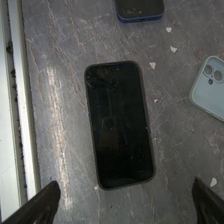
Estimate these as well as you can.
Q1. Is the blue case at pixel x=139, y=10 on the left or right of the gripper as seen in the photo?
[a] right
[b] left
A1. a

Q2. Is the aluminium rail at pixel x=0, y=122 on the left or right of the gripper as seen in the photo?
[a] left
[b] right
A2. a

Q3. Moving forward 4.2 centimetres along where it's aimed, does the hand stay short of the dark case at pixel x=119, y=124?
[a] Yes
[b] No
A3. a

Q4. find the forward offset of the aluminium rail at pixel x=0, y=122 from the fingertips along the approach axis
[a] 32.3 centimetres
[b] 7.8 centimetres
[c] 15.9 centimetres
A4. b

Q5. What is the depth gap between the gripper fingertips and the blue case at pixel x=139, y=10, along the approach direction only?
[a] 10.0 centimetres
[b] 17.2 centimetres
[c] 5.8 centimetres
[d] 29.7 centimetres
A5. b

